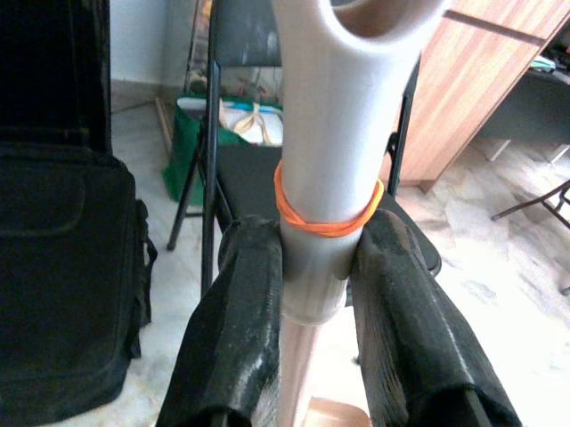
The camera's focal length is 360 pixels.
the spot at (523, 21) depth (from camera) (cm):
108.3
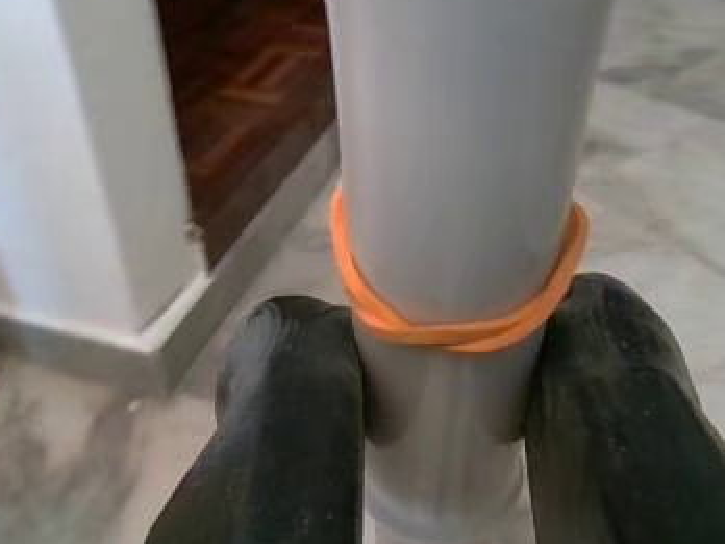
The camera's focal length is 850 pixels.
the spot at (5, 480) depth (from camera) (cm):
102.7
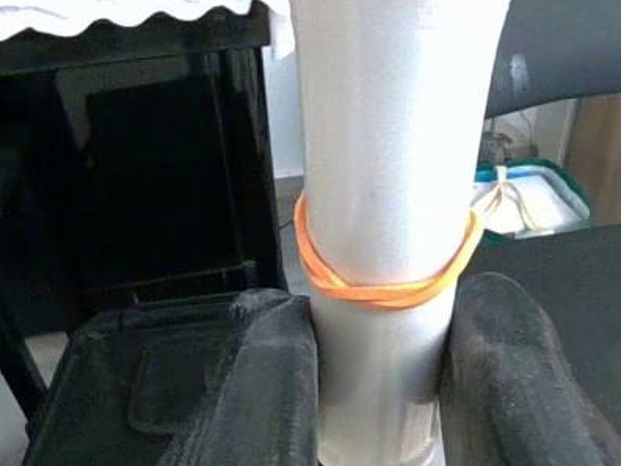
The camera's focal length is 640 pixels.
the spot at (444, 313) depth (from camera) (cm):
8.3
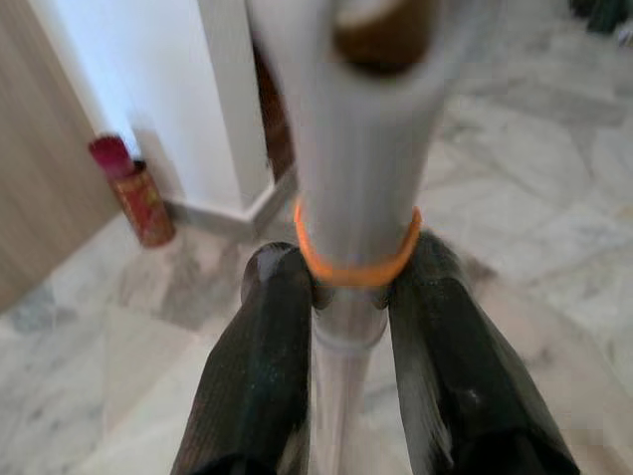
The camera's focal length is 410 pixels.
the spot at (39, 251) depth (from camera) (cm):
106.1
